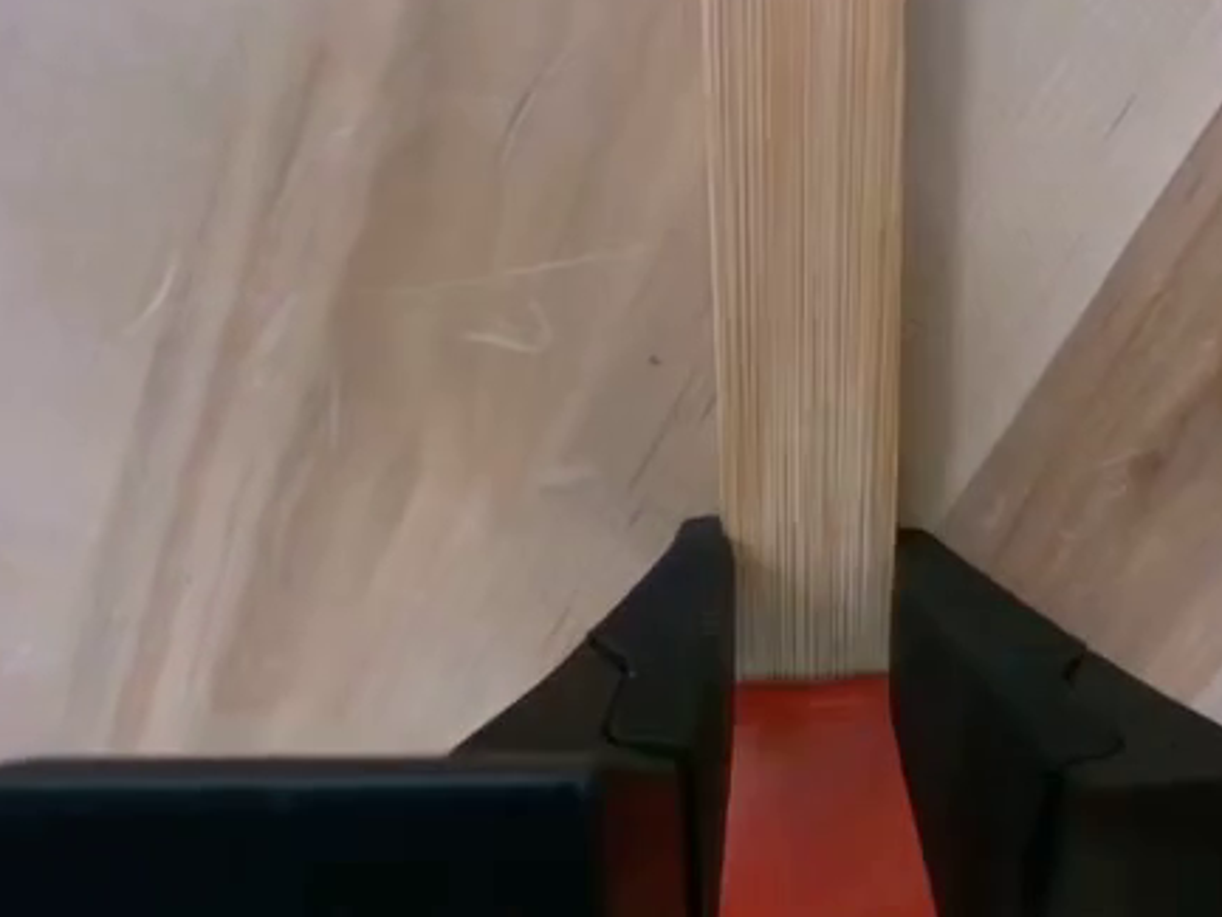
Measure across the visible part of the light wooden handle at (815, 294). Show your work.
True size ≈ 1.6 cm
Edges: (715, 294), (898, 294)
Apparent size = 898 − 715 = 183 px
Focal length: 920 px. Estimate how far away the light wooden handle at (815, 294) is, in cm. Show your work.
Depth = focal length × true size ÷ apparent size = 920 × 1.6 ÷ 183 = 8.0 cm
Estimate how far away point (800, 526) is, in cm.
8.9
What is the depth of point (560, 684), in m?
0.069
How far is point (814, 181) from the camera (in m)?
0.077
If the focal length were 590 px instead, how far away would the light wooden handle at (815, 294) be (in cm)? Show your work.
Depth = focal length × true size ÷ apparent size = 590 × 1.6 ÷ 183 = 5.2 cm
